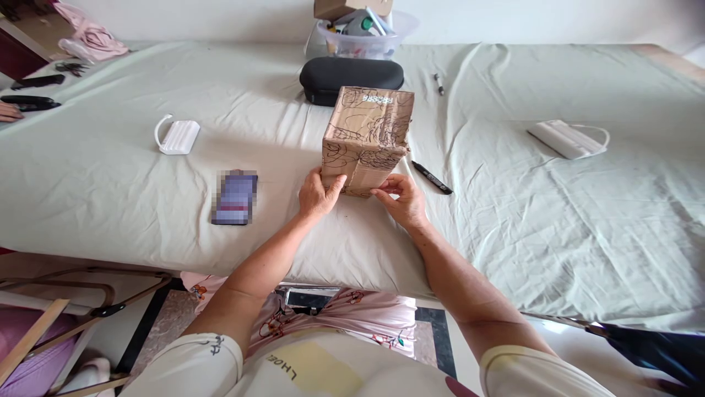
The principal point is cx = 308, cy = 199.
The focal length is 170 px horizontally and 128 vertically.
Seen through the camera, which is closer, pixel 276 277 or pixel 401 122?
pixel 401 122

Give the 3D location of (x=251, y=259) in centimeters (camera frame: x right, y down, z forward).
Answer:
(-9.7, 13.5, 29.6)

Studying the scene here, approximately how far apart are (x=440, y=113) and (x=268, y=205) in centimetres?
60.8

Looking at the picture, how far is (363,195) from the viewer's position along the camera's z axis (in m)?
0.380

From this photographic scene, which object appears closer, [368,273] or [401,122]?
[401,122]

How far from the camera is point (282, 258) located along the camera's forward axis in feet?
0.994

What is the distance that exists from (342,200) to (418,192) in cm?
14.9

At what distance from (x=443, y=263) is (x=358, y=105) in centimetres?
35.0

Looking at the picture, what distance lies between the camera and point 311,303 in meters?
0.737

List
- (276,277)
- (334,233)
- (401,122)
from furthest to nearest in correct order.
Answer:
1. (334,233)
2. (276,277)
3. (401,122)

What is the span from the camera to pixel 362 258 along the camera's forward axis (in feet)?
1.106

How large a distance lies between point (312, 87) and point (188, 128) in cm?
38.5

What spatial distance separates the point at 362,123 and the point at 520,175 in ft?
1.541

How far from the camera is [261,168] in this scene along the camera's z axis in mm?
442

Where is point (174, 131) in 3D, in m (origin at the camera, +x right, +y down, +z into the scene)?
(-0.370, -0.249, 0.480)

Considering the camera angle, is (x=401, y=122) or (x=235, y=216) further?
(x=235, y=216)

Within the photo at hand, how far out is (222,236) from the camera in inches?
14.36

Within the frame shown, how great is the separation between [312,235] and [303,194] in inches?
4.49

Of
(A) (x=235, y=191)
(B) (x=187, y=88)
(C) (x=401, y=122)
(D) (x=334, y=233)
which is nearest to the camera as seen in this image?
(C) (x=401, y=122)

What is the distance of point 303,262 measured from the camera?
1.111 feet

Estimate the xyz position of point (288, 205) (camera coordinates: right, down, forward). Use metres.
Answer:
(-0.045, 0.016, 0.393)

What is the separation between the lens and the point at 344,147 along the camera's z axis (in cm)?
22.9

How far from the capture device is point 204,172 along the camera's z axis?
44.4 centimetres
